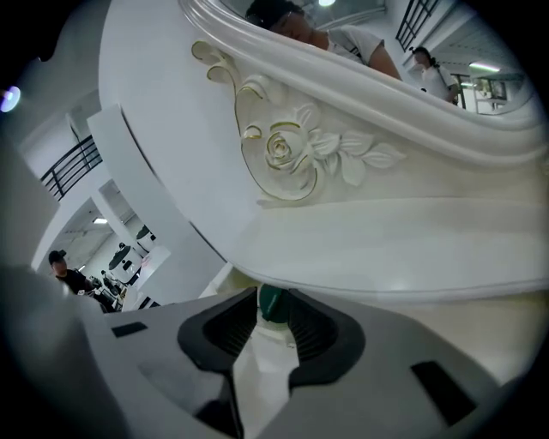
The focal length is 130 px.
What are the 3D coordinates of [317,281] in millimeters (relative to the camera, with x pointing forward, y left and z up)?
(102, -37, -48)

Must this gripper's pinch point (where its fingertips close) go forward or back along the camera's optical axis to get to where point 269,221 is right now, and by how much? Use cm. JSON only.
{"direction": "forward", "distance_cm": 12.3}

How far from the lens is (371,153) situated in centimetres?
11.2

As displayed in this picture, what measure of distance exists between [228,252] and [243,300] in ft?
0.46

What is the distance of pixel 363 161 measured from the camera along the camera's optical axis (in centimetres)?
12.2

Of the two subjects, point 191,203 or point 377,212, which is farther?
point 191,203

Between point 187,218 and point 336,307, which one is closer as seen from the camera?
point 336,307

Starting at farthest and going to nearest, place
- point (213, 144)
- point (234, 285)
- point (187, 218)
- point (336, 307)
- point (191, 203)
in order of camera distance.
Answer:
point (187, 218) → point (191, 203) → point (213, 144) → point (234, 285) → point (336, 307)

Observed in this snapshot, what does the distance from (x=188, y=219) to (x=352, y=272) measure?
1007 mm

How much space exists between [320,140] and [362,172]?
0.206 feet

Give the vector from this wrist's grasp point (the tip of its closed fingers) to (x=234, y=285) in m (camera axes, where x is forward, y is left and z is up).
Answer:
(0.089, 0.058, -0.045)

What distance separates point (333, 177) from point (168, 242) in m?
0.99

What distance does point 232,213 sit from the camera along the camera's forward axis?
430 millimetres

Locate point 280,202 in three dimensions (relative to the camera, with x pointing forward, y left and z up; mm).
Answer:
(227, -11, 39)

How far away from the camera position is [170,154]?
396 mm

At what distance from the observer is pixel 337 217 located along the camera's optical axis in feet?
0.52

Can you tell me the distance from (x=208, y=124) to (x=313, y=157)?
255mm

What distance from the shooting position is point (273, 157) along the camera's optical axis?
0.521ft

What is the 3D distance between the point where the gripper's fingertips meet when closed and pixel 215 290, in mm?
112

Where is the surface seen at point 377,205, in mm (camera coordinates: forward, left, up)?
(138, -129, 25)

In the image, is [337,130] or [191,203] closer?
[337,130]

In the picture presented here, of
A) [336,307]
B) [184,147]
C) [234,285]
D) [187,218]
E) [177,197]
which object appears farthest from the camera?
[187,218]

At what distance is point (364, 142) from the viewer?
0.11 m

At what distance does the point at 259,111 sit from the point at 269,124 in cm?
2.4

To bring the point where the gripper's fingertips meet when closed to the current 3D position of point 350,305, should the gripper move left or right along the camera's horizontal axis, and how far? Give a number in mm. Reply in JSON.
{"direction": "right", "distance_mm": 55}

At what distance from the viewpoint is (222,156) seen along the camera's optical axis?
0.28 m

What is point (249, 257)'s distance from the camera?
17.3cm
